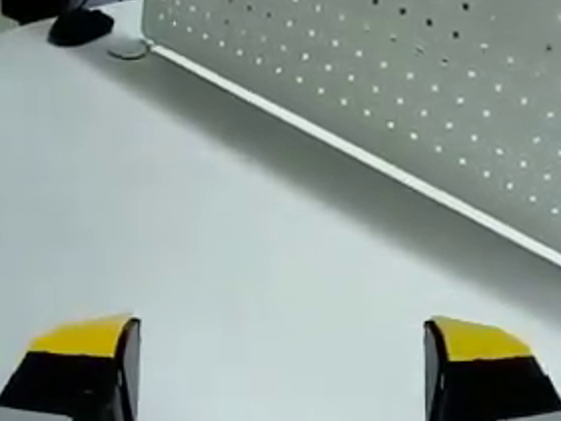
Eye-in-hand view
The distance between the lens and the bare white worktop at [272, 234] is 31.9 centimetres.
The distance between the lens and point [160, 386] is 21.5 centimetres.
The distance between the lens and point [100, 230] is 28.3 centimetres.
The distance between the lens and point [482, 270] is 33.3 centimetres.
